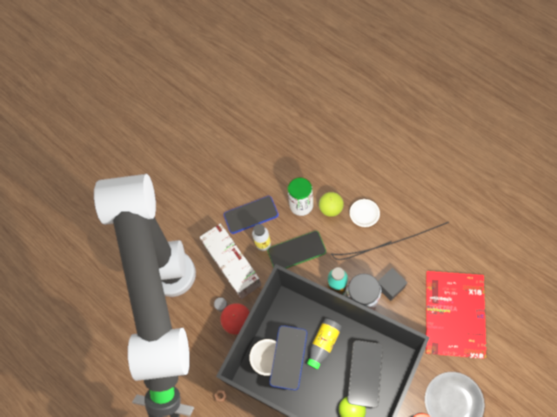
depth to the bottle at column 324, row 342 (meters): 1.50
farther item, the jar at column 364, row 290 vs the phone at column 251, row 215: phone
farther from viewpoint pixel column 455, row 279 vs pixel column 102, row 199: pixel column 455, row 279
